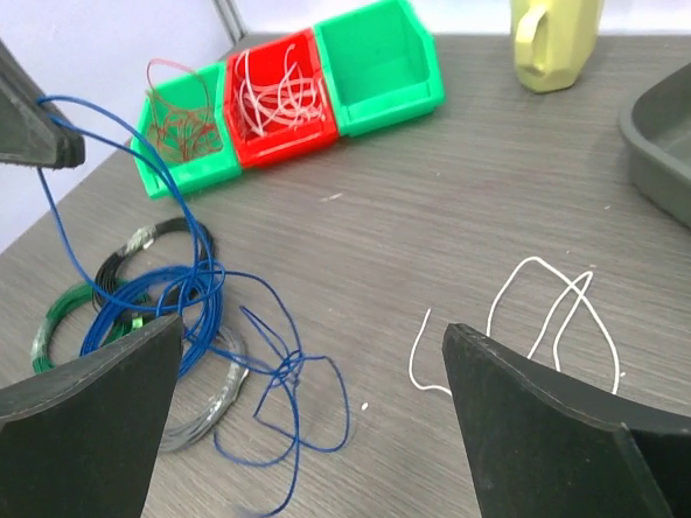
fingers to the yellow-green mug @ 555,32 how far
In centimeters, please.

It's 43 cm.

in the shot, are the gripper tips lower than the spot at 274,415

No.

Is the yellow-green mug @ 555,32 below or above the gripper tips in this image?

The yellow-green mug @ 555,32 appears above the gripper tips in the image.

